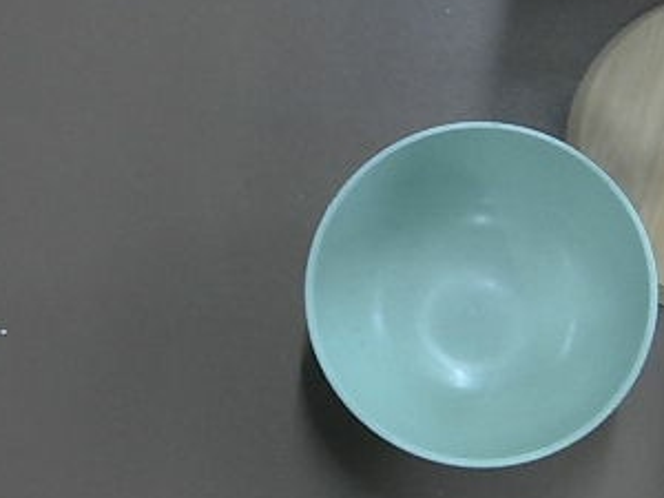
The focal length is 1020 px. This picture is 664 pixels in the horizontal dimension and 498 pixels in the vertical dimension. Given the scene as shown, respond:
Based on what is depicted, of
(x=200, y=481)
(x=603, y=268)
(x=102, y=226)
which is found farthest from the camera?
(x=102, y=226)

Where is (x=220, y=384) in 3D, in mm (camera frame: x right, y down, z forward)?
(-48, 58, 447)

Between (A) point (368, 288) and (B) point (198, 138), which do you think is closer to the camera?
(A) point (368, 288)

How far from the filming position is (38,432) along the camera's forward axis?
451 mm

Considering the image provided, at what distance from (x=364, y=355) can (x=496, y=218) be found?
8.2cm

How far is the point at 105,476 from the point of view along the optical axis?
0.44 m

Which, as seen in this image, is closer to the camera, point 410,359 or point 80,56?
point 410,359

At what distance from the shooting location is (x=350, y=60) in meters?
0.47

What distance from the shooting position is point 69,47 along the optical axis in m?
0.49

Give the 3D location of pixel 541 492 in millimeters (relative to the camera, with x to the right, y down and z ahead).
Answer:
(88, 103, 423)

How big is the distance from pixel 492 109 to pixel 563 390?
135 millimetres

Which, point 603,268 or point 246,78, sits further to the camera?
point 246,78

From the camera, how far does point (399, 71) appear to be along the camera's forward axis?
468 millimetres

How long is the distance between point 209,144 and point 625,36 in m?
0.19

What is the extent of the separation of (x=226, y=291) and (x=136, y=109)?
95 millimetres

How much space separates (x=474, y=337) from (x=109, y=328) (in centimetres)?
15.9

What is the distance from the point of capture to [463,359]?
0.43 meters

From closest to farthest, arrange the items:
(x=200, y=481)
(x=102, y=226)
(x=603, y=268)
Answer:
(x=603, y=268), (x=200, y=481), (x=102, y=226)

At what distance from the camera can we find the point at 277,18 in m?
0.48

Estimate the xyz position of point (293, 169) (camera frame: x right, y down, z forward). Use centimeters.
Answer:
(-1.7, -3.6, 46.4)

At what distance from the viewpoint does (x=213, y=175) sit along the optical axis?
46.7 centimetres

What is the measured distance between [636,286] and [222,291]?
0.588ft

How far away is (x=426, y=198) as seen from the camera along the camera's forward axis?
42.2cm
